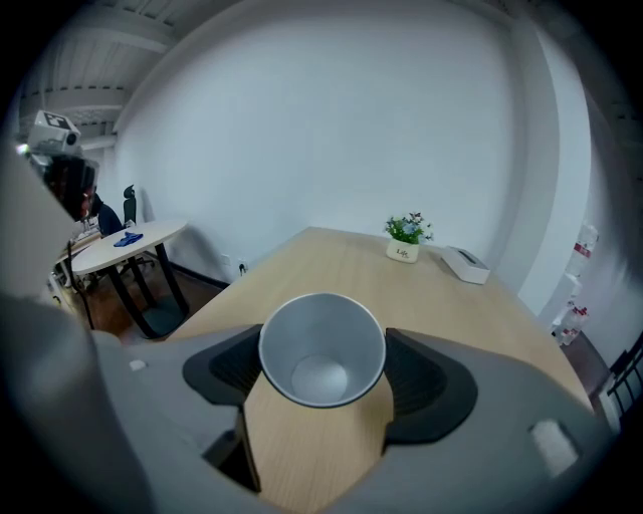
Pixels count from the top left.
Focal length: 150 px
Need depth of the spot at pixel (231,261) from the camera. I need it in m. Approx. 1.224 m.
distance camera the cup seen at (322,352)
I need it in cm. Approx. 10.5 cm.
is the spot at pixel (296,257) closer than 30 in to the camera Yes.
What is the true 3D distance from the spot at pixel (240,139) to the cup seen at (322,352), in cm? Approx. 118.8 cm.
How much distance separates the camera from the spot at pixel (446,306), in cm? Approx. 32.1 cm.
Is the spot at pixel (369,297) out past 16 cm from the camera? Yes.
